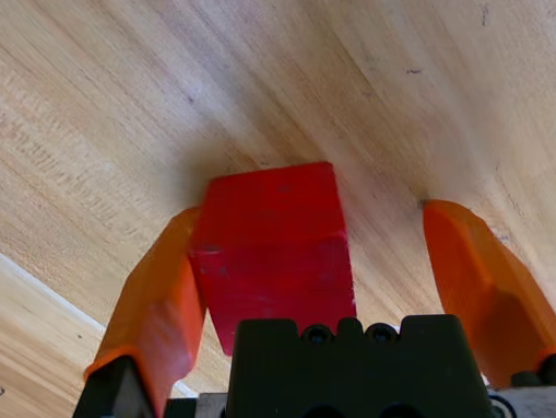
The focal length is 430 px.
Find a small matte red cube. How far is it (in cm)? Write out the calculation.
Location: (269, 248)
Edges: (194, 272), (347, 239)
Span in pixels = √((347 − 194)² + (272 − 239)²) = 157 px
Real span ≈ 4.2 cm
Depth = focal length × real span ÷ span in pixels = 430 × 4.2 ÷ 157 = 11.5 cm
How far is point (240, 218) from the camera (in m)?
0.122
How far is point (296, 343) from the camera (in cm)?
7.8
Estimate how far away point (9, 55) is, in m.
0.121
